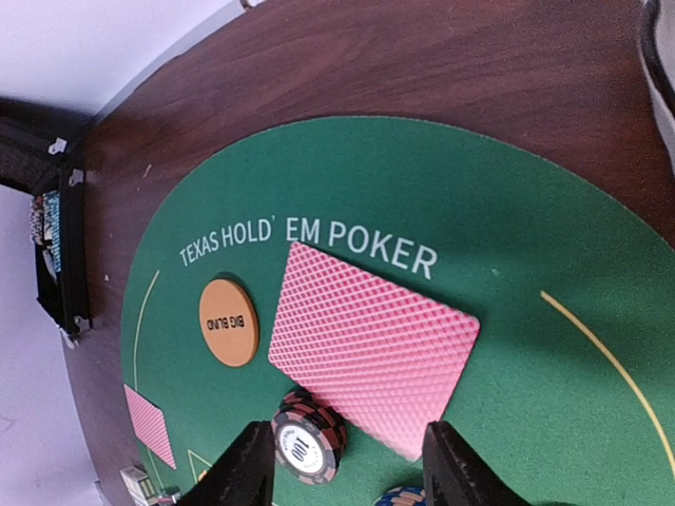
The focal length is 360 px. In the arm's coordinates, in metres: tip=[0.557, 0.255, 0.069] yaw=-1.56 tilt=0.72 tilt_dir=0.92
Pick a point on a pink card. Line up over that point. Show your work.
Pink card: at (375, 348)
Going straight down, the gripper lands at: (414, 392)
Gap right in the picture ≈ -0.016 m
Gap up in the picture ≈ 0.016 m
Picture right, in the arm's axes = (cos(yaw), sin(yaw)) = (cos(-1.56), sin(-1.56)) = (0.011, -1.000)
Picture up, in the arm's axes = (-sin(yaw), cos(yaw)) = (1.000, 0.011)
Move = gap right × picture right + gap up × picture up = -0.016 × (0.011, -1.000) + 0.016 × (1.000, 0.011) = (0.016, 0.016) m
Goal = tip + move = (0.557, 0.255) + (0.016, 0.016) = (0.573, 0.271) m
Length of the move = √(0.016² + 0.016²) = 0.023 m
Lined up before the move (within 0.02 m)? 0.023 ≥ 0.02, so no
